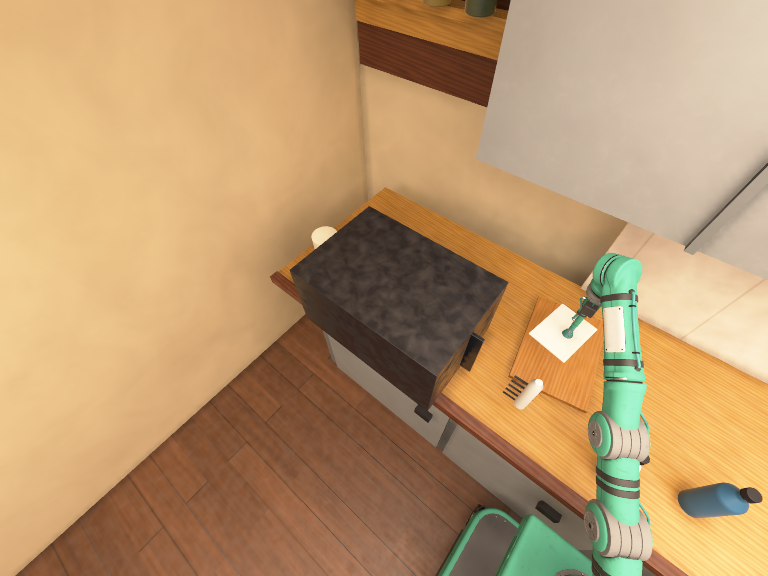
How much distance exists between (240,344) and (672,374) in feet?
6.753

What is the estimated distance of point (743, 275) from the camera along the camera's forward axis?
1.042 meters

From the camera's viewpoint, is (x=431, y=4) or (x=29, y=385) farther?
(x=29, y=385)

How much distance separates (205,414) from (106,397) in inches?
24.61

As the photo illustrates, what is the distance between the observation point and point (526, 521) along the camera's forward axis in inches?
41.17

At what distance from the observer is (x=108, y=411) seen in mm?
1599

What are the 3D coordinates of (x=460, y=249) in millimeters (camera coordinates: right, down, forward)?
(346, -174, 1592)

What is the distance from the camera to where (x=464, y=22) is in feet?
3.763

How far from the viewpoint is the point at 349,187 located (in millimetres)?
2151

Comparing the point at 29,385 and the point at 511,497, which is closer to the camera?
the point at 29,385

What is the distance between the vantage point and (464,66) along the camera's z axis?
49.94 inches

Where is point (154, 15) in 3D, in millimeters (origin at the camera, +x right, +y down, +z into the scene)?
(-663, -788, 1017)

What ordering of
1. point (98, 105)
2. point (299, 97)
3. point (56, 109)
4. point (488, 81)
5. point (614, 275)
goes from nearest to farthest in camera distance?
point (614, 275), point (56, 109), point (98, 105), point (488, 81), point (299, 97)

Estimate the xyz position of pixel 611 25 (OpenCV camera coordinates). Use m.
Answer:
(0.427, -0.492, 0.660)

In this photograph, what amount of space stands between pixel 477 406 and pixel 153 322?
1.397 m

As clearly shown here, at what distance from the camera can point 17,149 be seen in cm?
93.7

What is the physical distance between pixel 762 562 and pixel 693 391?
46.1 centimetres

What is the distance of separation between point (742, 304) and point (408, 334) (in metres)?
1.053

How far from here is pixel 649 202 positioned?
81.1cm

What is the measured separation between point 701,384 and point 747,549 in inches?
18.47

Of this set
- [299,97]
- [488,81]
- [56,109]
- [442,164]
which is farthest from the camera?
[442,164]

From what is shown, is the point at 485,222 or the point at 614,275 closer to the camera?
the point at 614,275

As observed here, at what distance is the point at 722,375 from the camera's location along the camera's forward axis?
4.015 ft
